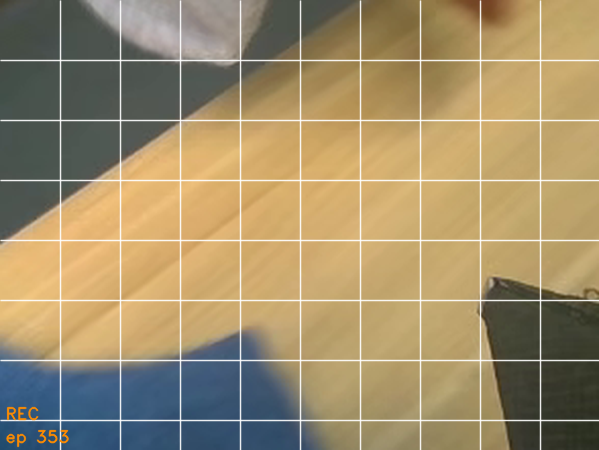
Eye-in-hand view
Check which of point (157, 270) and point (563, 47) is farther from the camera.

Point (563, 47) is the more distant one.

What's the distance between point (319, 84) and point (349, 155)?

About 3.4 centimetres.

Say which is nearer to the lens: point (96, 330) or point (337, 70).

I'd say point (96, 330).

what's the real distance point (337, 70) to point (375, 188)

Best guess: 5.4 centimetres.

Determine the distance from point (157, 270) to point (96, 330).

That's roughly 2.8 centimetres.

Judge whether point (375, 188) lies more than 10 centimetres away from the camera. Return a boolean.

true

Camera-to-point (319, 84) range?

Looks like 29.3 centimetres.

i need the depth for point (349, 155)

27.4 centimetres or so.

